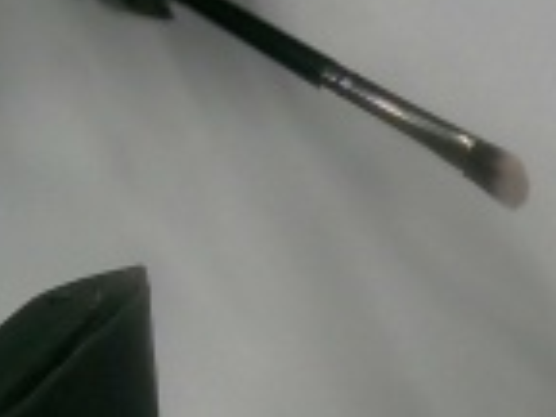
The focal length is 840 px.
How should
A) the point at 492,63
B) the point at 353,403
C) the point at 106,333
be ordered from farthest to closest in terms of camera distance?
the point at 492,63 → the point at 353,403 → the point at 106,333

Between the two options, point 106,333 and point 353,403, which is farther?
point 353,403

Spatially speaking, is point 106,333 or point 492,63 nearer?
point 106,333

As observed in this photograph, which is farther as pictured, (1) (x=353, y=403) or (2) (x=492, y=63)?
(2) (x=492, y=63)

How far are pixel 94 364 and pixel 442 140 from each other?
104mm

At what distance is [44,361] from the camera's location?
7.5cm

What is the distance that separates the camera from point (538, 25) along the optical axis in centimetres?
31.6

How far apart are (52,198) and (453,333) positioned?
137 millimetres

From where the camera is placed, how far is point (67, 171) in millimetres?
293

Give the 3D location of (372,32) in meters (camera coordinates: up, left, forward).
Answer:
(0.065, -0.036, 0.317)

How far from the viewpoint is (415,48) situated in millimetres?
313

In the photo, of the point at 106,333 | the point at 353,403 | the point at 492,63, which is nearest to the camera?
the point at 106,333

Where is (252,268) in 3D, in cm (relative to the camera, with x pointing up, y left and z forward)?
(-1.9, 0.7, 27.4)

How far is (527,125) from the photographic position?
0.295 meters

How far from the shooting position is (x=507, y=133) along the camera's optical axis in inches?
11.56

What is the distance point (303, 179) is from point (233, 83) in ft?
0.152

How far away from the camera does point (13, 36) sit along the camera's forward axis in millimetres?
321

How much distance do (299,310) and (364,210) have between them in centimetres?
4.2

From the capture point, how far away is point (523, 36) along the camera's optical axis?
31.3cm

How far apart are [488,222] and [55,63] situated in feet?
0.528

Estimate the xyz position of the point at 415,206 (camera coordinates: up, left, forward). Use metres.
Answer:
(0.001, -0.047, 0.281)

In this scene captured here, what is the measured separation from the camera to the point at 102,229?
0.929 ft

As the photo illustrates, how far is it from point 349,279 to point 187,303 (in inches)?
2.02
